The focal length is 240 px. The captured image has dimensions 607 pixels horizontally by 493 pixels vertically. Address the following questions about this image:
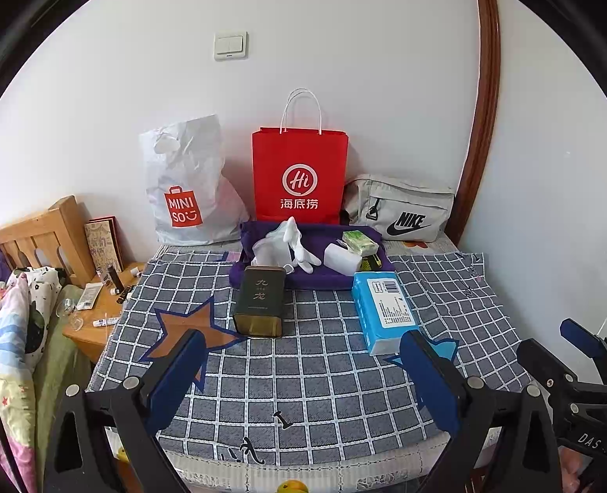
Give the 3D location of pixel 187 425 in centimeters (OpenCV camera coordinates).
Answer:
(-16.8, 25.2, 24.4)

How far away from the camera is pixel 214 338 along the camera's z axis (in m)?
0.380

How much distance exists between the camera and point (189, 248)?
0.579 m

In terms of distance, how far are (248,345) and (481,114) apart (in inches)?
37.58

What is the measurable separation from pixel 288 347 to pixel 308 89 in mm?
624

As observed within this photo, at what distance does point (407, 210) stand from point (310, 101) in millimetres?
403

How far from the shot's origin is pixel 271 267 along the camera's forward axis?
455 mm

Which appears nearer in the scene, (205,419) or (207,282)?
(205,419)

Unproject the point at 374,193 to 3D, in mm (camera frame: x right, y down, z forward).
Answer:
(191, -147, 626)

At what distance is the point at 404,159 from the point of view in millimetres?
691

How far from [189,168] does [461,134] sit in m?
0.839

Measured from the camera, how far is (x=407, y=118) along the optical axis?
0.614 meters

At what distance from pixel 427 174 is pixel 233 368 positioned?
795mm

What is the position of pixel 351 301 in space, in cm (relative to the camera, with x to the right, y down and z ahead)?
(9.8, 11.2, 47.4)

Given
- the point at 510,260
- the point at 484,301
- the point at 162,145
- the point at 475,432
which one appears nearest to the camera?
the point at 475,432

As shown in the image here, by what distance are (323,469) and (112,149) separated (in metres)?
0.957

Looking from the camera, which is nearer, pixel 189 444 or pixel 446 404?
pixel 446 404

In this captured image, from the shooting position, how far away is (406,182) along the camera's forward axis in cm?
64.0

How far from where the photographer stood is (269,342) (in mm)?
385

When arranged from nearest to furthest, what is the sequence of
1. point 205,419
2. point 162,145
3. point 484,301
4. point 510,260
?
1. point 205,419
2. point 162,145
3. point 484,301
4. point 510,260

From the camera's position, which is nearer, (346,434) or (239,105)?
(346,434)

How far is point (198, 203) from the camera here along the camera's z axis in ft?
1.637

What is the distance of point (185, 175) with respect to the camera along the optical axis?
45.7cm
